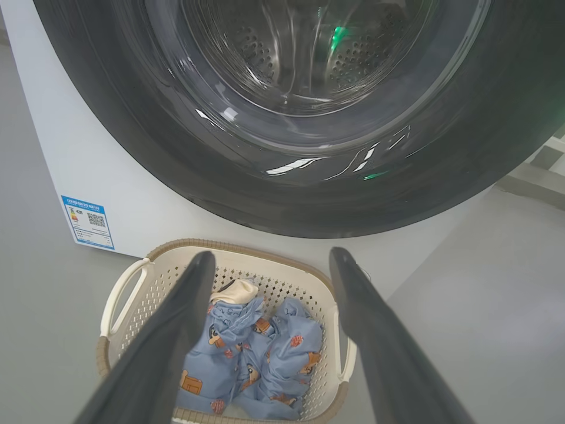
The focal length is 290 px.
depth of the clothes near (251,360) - 409 millimetres.
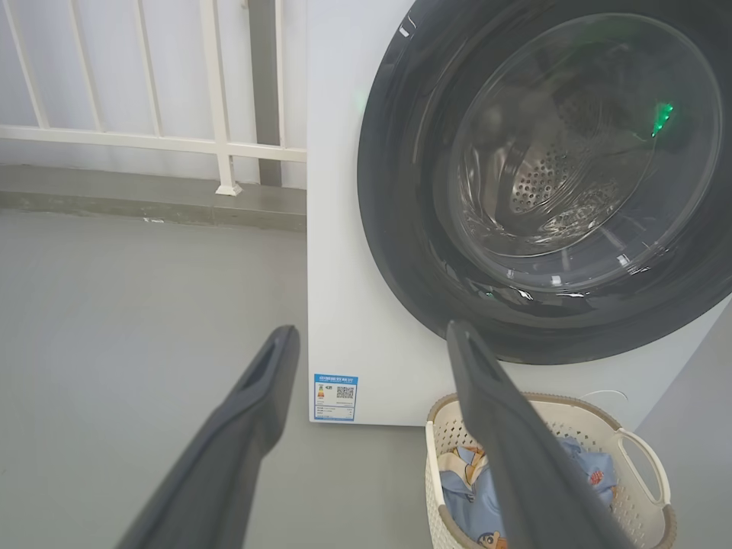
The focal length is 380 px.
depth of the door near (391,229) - 388 millimetres.
